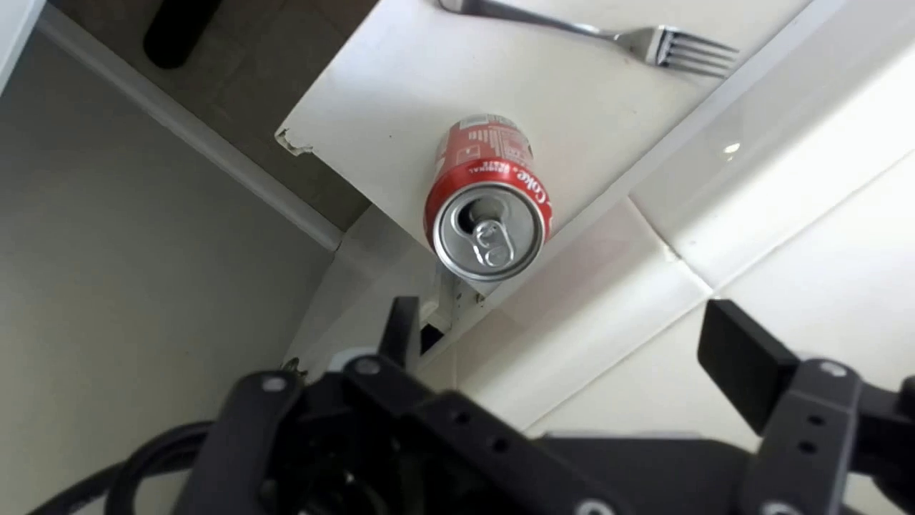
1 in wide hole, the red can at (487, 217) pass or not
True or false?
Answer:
false
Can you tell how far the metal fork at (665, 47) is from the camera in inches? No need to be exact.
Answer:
12
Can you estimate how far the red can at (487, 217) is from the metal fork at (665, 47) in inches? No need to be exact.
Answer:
6
